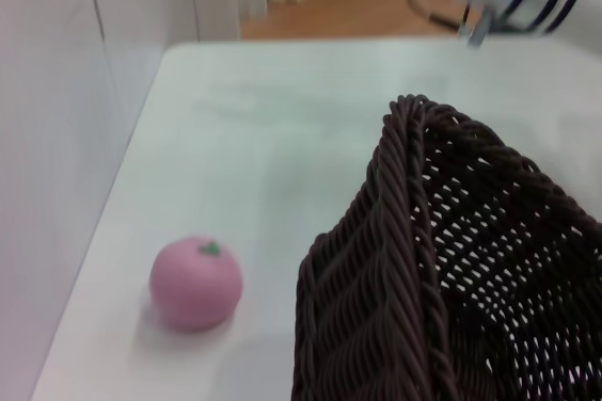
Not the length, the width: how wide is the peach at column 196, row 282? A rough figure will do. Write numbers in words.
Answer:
Sixty-three millimetres.
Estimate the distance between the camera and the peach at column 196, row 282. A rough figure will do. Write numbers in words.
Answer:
Four hundred thirty-two millimetres.
